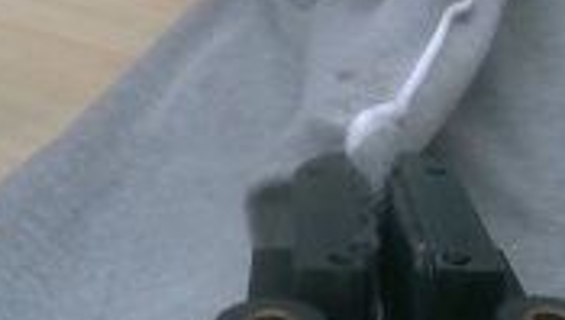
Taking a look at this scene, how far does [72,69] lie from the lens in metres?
0.349

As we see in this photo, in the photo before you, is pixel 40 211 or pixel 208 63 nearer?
pixel 40 211

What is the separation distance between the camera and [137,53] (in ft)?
1.143

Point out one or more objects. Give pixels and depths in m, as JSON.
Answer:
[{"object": "cloth", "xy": [524, 98], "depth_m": 0.272}]

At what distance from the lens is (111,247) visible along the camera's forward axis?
24.6cm

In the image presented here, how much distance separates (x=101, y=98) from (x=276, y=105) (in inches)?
2.98

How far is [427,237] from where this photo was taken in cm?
8.3

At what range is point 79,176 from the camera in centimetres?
26.5

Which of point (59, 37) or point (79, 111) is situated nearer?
point (79, 111)

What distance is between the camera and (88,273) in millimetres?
238

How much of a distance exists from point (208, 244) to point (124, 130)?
0.244 ft

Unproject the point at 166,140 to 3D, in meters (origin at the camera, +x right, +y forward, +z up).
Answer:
(-0.046, 0.284, 0.008)

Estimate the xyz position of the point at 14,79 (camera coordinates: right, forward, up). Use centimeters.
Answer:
(-13.2, 35.1, 4.0)

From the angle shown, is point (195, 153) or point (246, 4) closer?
point (195, 153)

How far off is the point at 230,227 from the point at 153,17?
17.0 centimetres

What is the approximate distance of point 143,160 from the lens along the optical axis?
0.910ft

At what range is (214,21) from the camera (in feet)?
1.119

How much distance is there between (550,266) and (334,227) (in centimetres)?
14.6
